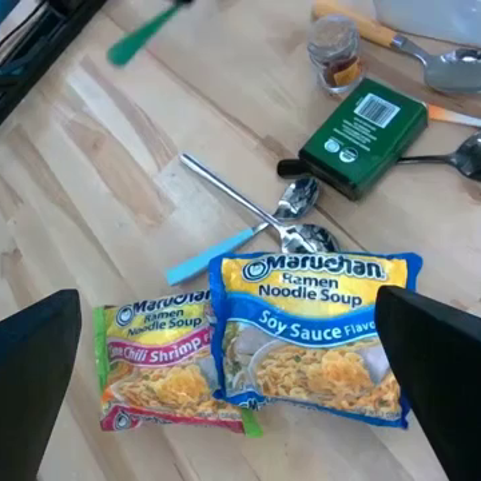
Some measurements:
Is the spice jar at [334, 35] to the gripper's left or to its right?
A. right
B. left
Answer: A.
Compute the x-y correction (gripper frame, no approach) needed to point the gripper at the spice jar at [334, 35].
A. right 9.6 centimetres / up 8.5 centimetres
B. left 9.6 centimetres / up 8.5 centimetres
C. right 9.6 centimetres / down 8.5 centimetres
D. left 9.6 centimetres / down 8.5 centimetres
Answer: A.
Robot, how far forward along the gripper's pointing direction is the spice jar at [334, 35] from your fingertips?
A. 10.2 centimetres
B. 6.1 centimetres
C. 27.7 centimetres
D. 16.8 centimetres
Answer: C.
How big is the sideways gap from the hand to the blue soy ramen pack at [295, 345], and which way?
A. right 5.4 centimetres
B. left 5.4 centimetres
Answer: A.
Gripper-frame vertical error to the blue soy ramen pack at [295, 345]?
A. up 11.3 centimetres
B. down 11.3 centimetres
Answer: B.
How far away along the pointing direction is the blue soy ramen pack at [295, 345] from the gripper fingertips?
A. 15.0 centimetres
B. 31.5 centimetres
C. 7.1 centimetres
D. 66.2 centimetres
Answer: A.
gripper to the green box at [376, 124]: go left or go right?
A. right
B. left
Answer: A.
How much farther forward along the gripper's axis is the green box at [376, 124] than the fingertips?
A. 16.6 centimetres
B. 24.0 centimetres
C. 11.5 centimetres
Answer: B.
